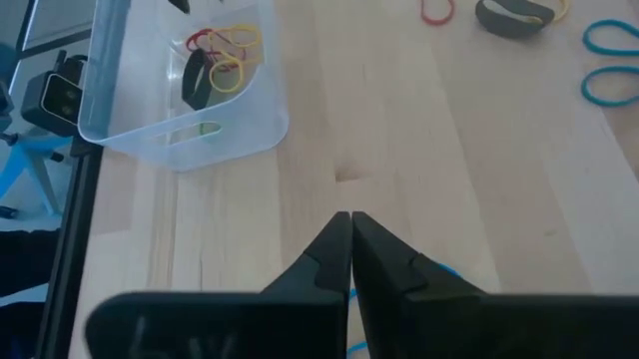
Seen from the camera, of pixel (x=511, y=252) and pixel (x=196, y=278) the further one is pixel (x=196, y=278).
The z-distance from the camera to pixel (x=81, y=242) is 29cm.
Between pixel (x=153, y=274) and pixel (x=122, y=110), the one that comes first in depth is pixel (x=153, y=274).
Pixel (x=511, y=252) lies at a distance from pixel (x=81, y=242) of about 35cm.
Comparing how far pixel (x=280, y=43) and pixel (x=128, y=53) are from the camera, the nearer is pixel (x=280, y=43).
